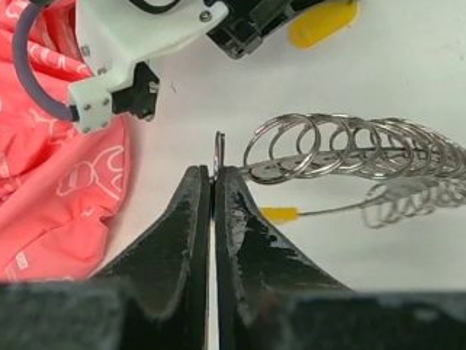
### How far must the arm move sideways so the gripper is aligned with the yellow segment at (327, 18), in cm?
right by 7.1

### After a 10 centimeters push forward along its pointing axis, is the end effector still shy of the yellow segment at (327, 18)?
yes

